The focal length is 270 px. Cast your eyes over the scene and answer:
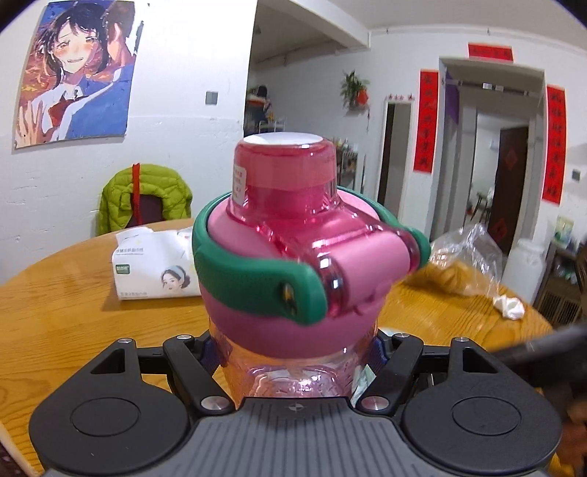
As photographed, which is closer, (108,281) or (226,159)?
(108,281)

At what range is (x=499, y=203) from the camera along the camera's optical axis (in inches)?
132.54

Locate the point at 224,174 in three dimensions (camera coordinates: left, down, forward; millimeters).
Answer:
(490, -561, 1743)

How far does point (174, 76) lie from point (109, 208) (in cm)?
87.4

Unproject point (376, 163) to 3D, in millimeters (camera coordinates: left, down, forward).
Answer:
(-867, -1023, 2763)

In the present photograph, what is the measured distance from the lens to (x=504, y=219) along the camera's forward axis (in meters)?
3.305

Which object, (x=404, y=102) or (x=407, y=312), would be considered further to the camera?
(x=404, y=102)

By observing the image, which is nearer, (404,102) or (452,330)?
(452,330)

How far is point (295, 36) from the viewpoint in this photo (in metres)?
2.563

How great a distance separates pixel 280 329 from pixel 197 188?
5.687ft

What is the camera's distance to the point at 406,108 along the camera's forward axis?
2.414m

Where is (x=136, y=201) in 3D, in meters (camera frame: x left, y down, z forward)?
(0.809, -0.284, 1.187)

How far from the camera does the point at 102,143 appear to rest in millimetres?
1094

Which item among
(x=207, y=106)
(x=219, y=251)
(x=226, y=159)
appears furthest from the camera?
(x=226, y=159)

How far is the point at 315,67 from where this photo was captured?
2880 mm

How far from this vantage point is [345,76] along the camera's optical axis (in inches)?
105.67

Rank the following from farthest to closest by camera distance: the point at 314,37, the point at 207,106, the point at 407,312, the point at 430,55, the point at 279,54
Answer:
the point at 279,54 > the point at 314,37 > the point at 430,55 > the point at 207,106 > the point at 407,312

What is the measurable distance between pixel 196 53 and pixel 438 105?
88.62 inches

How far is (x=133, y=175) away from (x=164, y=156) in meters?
0.296

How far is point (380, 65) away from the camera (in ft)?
7.815

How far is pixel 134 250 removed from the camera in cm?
31.2

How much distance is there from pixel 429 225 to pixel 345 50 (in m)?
2.317

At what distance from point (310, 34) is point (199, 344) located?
3.637 metres
